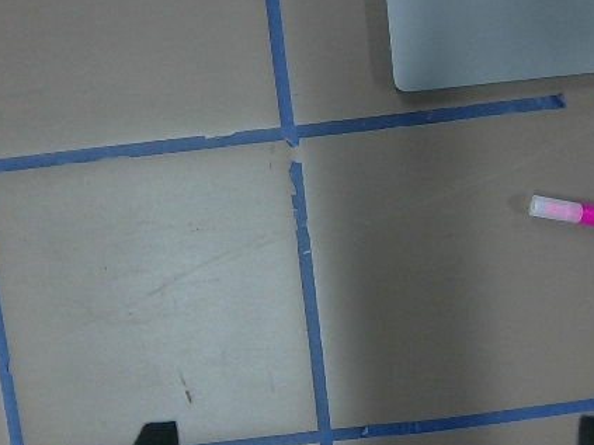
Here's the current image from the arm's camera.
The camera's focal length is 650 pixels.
From where the picture was taken, point (x=56, y=94) is about 19.3 inches away.
Measured from the camera, point (x=249, y=362) is 20.4 inches away.
The picture puts point (x=3, y=156) at a depth of 19.7 inches.
